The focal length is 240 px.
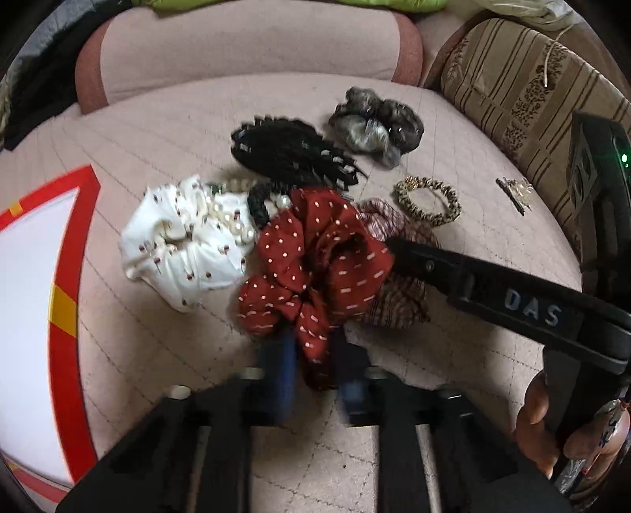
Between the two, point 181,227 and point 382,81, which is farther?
point 382,81

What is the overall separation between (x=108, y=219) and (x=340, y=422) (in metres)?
0.22

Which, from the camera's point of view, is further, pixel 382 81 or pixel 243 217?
pixel 382 81

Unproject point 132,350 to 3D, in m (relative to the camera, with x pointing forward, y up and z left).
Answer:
(0.106, -0.051, 0.107)

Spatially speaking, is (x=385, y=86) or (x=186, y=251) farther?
(x=385, y=86)

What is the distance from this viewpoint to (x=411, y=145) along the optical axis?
0.21 m

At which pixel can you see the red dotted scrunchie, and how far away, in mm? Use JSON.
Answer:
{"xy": [316, 268], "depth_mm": 108}

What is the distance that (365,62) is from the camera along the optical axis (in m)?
0.38

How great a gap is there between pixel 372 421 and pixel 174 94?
42.9 cm

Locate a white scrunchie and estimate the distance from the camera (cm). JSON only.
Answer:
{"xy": [185, 249], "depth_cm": 11.9}

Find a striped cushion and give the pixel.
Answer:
(525,91)

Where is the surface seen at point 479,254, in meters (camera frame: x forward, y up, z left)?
(0.184, 0.008, -0.151)

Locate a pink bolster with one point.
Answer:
[245, 47]

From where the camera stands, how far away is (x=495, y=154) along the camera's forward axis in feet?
1.07

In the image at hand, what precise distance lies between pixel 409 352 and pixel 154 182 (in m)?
0.23

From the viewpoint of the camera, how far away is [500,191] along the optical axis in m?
0.25

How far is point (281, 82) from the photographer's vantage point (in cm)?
30.2

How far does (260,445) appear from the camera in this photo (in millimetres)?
96

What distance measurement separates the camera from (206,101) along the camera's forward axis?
24.4 cm

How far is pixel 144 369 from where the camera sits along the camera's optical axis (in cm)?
10.2

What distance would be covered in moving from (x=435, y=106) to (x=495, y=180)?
23.1cm

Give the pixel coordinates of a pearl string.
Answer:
(233, 221)
